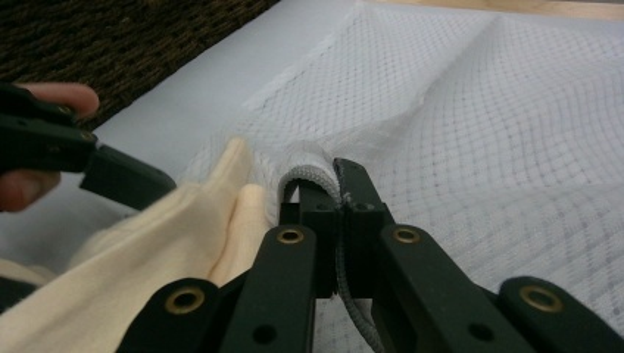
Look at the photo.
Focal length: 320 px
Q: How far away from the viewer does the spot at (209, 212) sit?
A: Close to 15.3 cm.
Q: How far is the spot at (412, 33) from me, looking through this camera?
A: That's 28.9 cm.
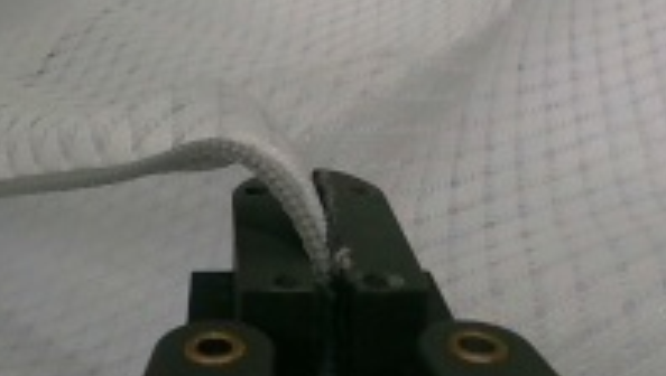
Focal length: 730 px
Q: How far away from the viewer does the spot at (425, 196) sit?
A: Close to 16.7 cm.
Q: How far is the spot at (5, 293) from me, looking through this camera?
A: That's 15.6 cm.
